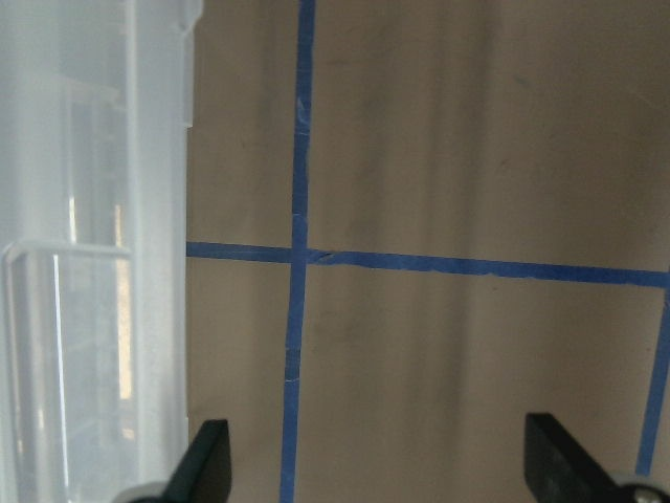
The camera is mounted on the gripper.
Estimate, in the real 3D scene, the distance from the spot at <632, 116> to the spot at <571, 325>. 0.133 meters
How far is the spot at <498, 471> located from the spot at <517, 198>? 0.184 meters
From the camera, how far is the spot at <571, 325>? 0.313 meters
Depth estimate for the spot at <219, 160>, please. 0.307 meters
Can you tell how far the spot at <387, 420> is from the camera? 0.329 meters
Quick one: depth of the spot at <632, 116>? 0.291 meters
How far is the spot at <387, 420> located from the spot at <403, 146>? 0.182 meters
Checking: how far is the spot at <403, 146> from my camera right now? 0.301 meters
